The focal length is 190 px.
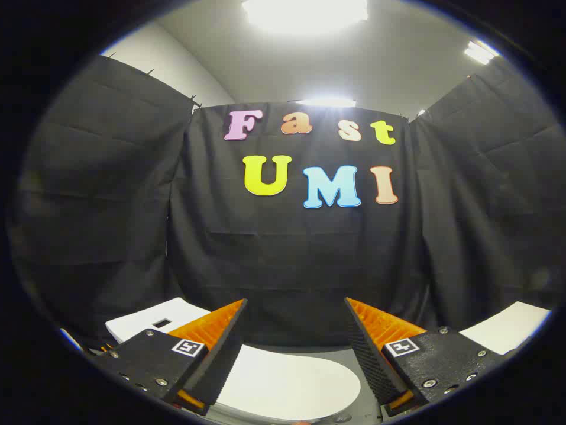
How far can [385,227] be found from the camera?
1.102 m

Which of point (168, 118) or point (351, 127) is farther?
point (351, 127)

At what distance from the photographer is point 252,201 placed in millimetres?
1209

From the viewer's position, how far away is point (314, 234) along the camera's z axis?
1.136 m

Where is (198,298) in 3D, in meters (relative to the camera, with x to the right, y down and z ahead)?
(-0.569, 0.630, 1.067)

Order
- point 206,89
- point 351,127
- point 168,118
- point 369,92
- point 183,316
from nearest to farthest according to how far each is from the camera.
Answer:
point 183,316 → point 168,118 → point 351,127 → point 206,89 → point 369,92

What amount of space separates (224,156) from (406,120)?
5.302ft

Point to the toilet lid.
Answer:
(290, 384)

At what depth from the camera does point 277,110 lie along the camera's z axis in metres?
1.397

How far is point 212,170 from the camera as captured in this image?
123.9cm

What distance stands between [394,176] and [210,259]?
139.1 centimetres

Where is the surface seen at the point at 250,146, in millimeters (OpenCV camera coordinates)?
(-242, -544, 1314)

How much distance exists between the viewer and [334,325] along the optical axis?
975 mm

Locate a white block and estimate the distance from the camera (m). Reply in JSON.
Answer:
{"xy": [154, 322], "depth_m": 0.383}

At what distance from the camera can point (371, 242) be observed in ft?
3.573

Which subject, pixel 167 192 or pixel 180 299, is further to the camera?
pixel 167 192

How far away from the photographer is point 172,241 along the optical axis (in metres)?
1.109

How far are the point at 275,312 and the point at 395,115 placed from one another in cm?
209.1

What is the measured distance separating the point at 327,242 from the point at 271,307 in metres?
0.570
